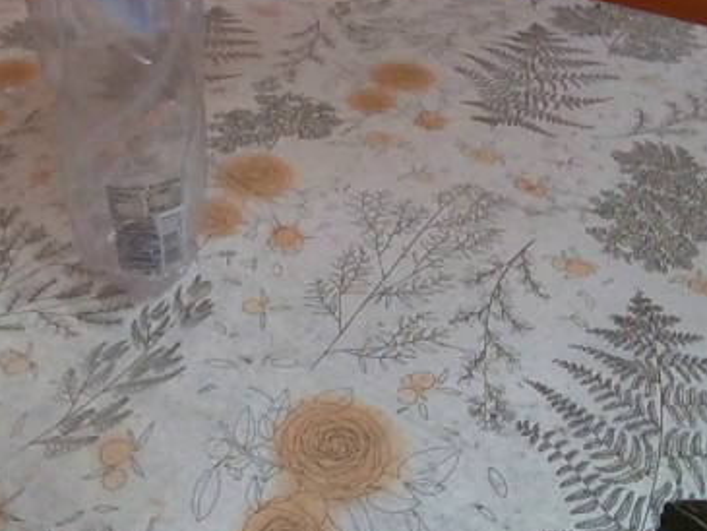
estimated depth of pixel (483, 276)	35 cm.
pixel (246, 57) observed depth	50 cm.
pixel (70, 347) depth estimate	29 cm.
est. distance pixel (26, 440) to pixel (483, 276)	20 cm.
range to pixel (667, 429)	29 cm.
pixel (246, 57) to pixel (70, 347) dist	27 cm.
